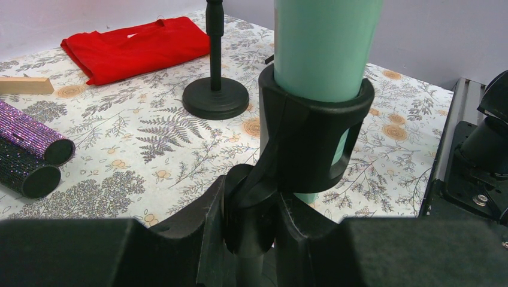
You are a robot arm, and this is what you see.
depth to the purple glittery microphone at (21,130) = 29.9 centimetres
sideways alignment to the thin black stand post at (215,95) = left 6.1 centimetres
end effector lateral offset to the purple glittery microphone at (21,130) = left 27.2 centimetres
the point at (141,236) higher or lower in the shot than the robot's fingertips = lower
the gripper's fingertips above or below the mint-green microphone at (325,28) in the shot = below
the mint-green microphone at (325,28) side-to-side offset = right 2.3 centimetres
